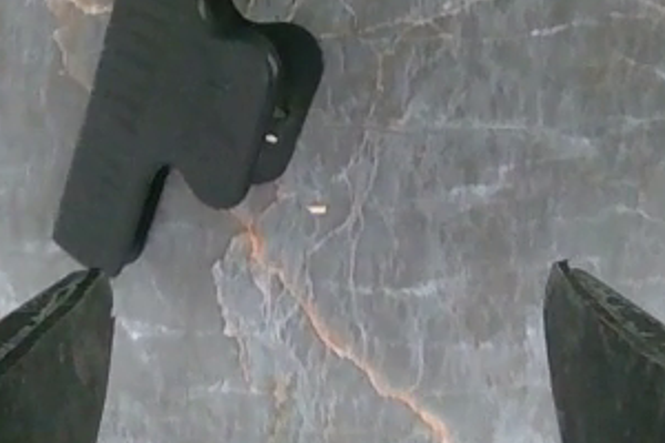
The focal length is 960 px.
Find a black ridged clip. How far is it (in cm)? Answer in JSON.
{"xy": [205, 83], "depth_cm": 18.6}
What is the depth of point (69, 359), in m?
0.12
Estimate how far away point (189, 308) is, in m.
0.22
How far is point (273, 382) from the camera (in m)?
0.23
